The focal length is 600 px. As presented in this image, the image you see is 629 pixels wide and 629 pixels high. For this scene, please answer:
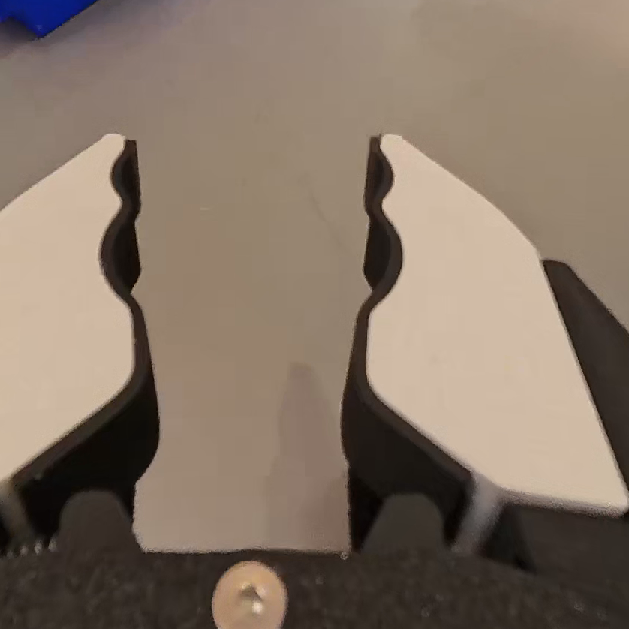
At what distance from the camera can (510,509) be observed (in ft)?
0.226

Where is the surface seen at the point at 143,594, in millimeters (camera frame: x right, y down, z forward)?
(-15, 22, 55)

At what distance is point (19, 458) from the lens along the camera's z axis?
0.066 m

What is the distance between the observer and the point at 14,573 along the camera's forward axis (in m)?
0.055

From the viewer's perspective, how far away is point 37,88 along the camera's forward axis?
34.7 cm

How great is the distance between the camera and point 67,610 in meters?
0.053

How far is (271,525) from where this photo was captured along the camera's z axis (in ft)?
0.648

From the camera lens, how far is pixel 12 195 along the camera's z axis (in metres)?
0.299

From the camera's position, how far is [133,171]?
112mm

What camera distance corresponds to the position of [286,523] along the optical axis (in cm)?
19.7
